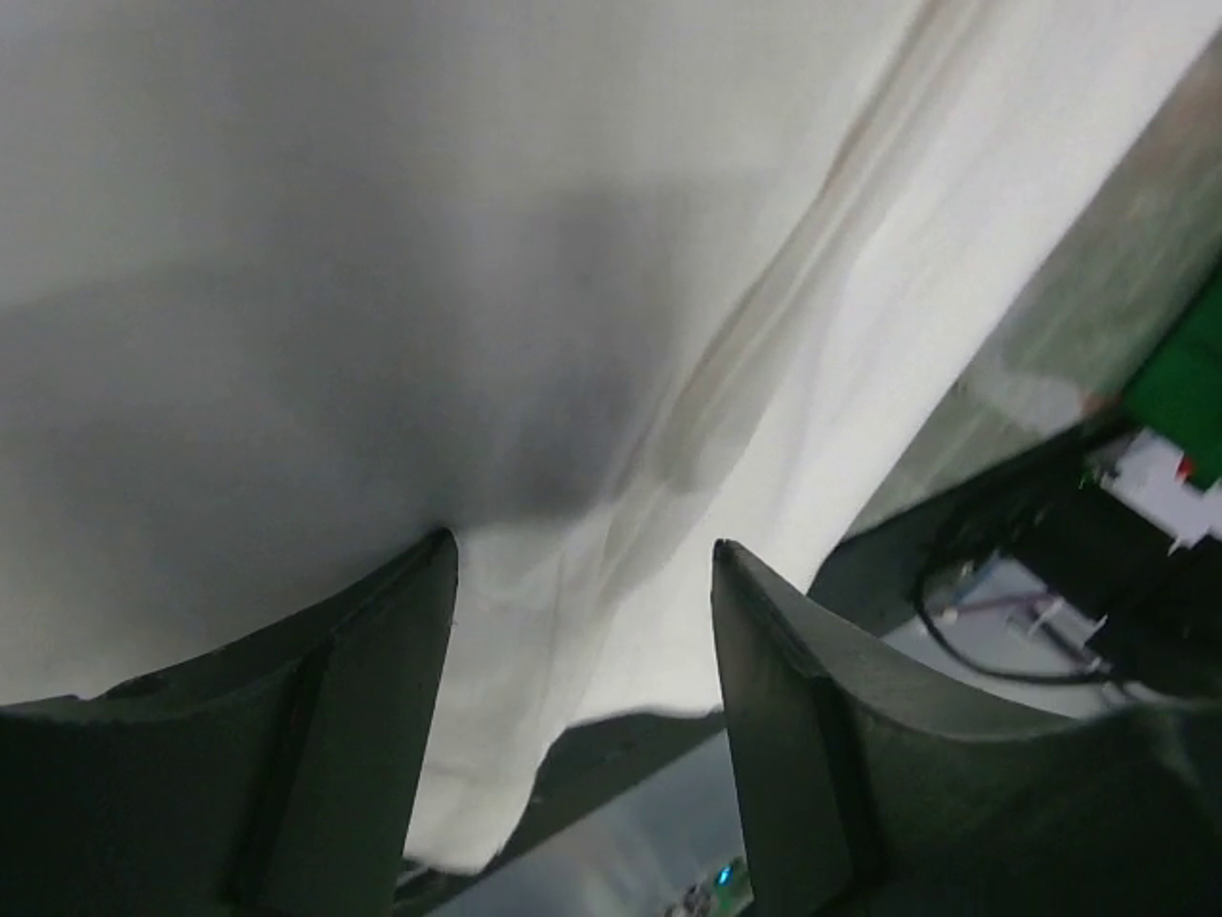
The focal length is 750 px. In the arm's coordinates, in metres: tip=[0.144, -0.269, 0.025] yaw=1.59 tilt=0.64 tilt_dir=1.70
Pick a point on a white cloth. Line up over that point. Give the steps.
White cloth: pixel (575, 287)
Spot straight below the gripper: (539, 506)
Gap right in the image ≈ 0.012 m
Gap up in the image ≈ 0.049 m
Image right, in the arm's axes = (cos(yaw), sin(yaw)) = (cos(1.59), sin(1.59)) = (-0.019, 1.000)
Image up, in the arm's axes = (-sin(yaw), cos(yaw)) = (-1.000, -0.019)
Move = gap right · image right + gap up · image up = 0.012 · (-0.019, 1.000) + 0.049 · (-1.000, -0.019) = (-0.049, 0.011) m
Goal = tip + move = (0.144, -0.269) + (-0.049, 0.011) = (0.095, -0.258) m
Length of the move = √((-0.049)² + 0.011²) = 0.050 m
Lined up to begin with (within 0.02 m)? 0.050 ≥ 0.02, so no
